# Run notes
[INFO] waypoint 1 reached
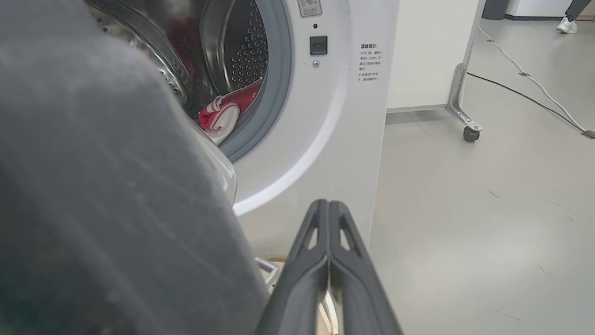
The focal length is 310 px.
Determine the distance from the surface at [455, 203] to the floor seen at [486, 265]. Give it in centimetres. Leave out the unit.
21.4
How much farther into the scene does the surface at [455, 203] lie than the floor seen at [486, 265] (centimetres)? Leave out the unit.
17.5
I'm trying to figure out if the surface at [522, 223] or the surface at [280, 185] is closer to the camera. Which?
surface at [280, 185]
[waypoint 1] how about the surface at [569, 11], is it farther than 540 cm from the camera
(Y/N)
N
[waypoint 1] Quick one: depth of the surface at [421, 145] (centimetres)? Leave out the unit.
109.1
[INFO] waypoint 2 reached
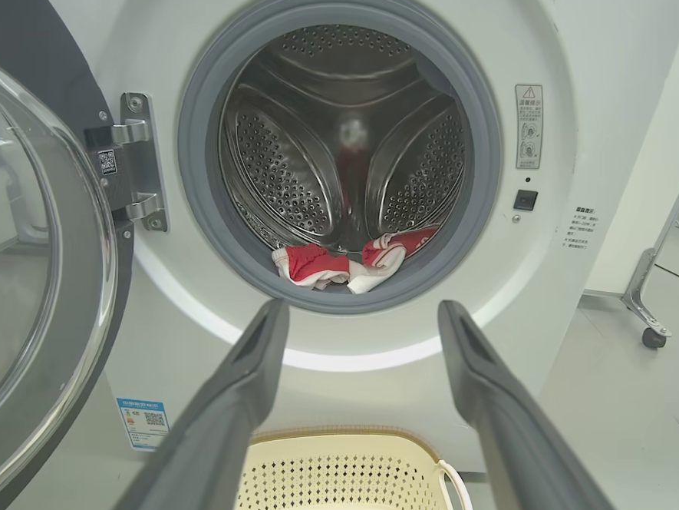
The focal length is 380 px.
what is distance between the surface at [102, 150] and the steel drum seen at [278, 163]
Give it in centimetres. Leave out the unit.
40.8
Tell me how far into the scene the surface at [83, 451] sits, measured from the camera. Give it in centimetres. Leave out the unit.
60.7
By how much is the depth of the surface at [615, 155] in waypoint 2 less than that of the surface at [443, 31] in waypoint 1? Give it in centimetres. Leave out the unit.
65.4
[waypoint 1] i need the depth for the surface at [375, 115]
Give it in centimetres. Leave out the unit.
42.4
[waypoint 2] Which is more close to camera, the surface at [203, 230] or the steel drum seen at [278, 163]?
surface at [203, 230]
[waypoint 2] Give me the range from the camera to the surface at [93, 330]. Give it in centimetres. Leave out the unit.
26.4
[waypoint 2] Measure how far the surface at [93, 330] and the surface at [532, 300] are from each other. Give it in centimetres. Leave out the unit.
42.3
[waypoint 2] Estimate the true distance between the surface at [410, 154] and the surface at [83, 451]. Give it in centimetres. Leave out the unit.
76.4
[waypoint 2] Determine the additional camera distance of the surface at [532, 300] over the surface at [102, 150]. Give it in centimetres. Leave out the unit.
8.1
